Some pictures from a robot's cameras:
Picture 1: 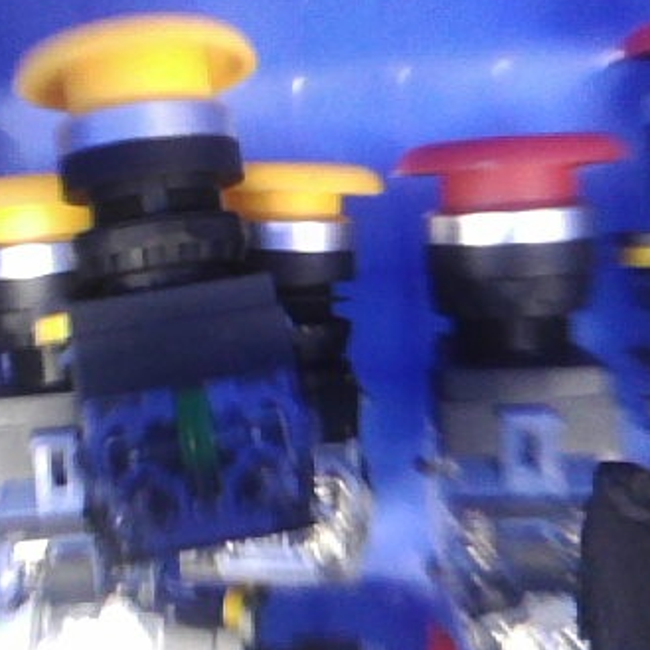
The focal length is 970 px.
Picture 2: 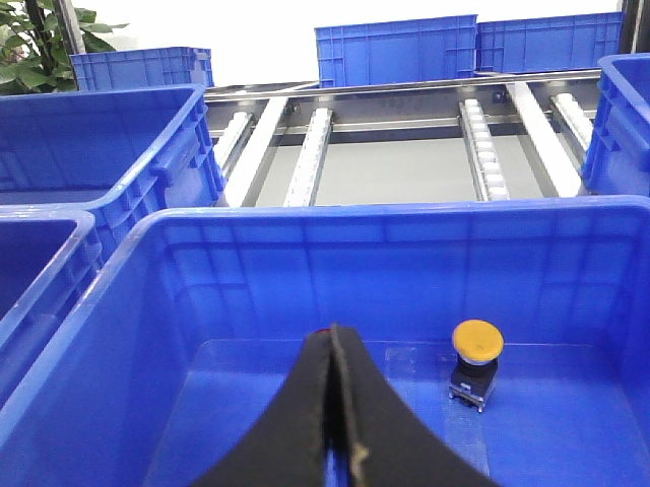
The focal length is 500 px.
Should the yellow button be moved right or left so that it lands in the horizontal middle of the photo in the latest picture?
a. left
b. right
a
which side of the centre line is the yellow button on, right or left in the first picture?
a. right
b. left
b
